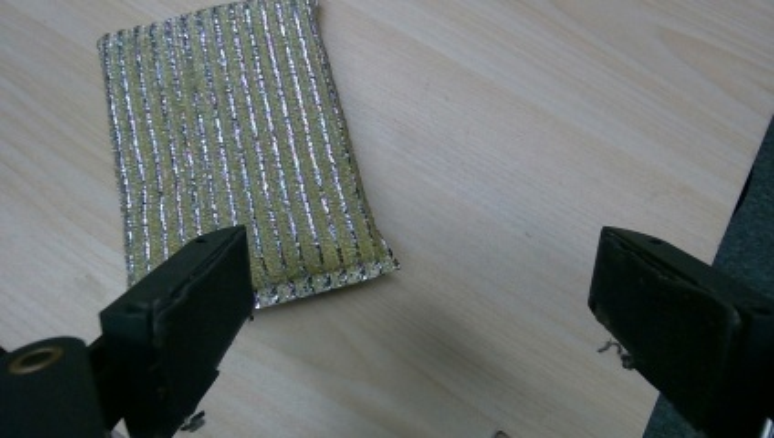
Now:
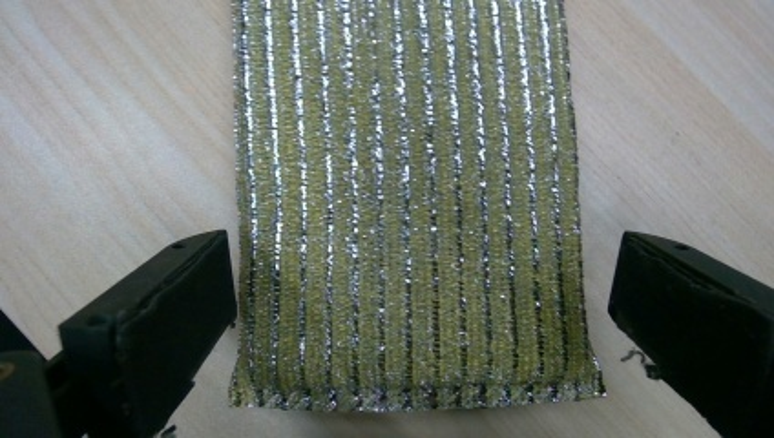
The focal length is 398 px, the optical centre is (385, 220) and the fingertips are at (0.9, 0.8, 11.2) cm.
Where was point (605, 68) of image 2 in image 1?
[369, 56]
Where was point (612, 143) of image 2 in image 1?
[385, 100]
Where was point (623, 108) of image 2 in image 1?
[388, 77]
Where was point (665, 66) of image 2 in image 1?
[409, 47]
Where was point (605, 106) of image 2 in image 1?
[375, 79]
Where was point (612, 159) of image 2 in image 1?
[388, 110]
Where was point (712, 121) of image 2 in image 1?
[449, 72]
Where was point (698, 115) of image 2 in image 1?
[438, 70]
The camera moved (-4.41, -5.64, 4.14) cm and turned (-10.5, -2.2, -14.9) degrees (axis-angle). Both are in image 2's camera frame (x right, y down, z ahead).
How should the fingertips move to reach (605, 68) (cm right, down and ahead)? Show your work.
In image 1: (369, 56)
Lens distortion: small
Without the rotation = (369, 56) rotated by (10.5, 2.2, 14.9) degrees = (440, -33)
Disparity in x = 440 - 605 = -165 px
Pixels from centre = 440 - 385 = 55 px
Depth = (focal length * move right - pixels from centre * move ahead) / disparity = (398 * (-4.41) - 55 * 4.14) / (-165) = (-1755.18 - 227.7) / (-165) = -1982.88 / (-165) = 12.0 cm
Right of the camera = (x - centre x) * depth / focal length = (605 - 385) * 12.0 / 398 = 6.6 cm
Down from the camera = (y - centre y) * depth / focal length = (68 - 220) * 12.0 / 398 = -4.6 cm
From the fingertips = (right, down, depth) - fingertips = (6.6, -4.6, 12.0) - (0.9, 0.8, 11.2) = (5.7, -5.4, 0.8) cm
Between the fingers? no
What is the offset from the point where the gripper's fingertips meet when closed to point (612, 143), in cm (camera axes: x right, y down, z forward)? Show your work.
In image 1: (385, 100)
Lens distortion: small
Without the rotation = (385, 100) rotated by (10.5, 2.2, 14.9) degrees = (444, 22)
Disparity in x = 444 - 612 = -168 px
Pixels from centre = 444 - 385 = 59 px
Depth = (focal length * move right - pixels from centre * move ahead) / disparity = (398 * (-4.41) - 59 * 4.14) / (-168) = (-1755.18 - 244.26) / (-168) = -1999.44 / (-168) = 11.9 cm
Right of the camera = (x - centre x) * depth / focal length = (612 - 385) * 11.9 / 398 = 6.8 cm
Down from the camera = (y - centre y) * depth / focal length = (143 - 220) * 11.9 / 398 = -2.3 cm
From the fingertips = (right, down, depth) - fingertips = (6.8, -2.3, 11.9) - (0.9, 0.8, 11.2) = (5.9, -3.1, 0.7) cm
Between the fingers? no
